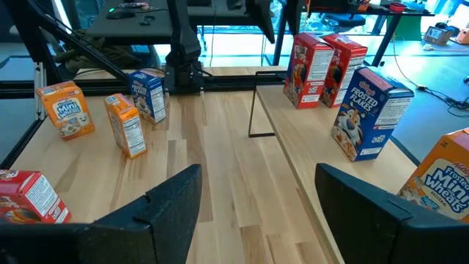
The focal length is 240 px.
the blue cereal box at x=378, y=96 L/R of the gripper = right
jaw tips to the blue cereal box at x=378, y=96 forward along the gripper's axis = 20.6 cm
